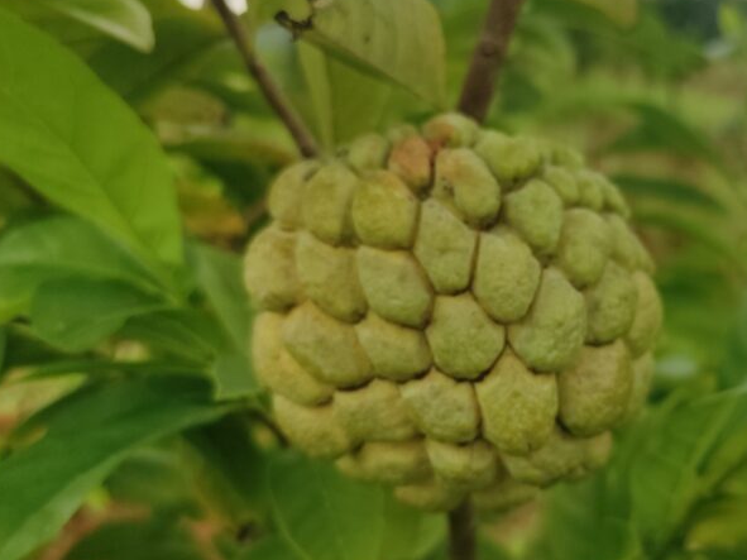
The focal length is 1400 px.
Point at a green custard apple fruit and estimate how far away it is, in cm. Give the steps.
Location: (451, 312)
Endpoints: (250, 254), (650, 371)
Apparent size = √((650 − 250)² + (371 − 254)²) = 417 px
True size ≈ 8.6 cm
Depth = focal length × true size / apparent size = 1400 × 8.6 / 417 = 28.9 cm
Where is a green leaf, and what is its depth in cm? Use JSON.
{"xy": [72, 460], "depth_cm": 29.1}
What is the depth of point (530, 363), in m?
0.287
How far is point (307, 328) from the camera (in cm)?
28.8
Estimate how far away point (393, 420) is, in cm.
29.1
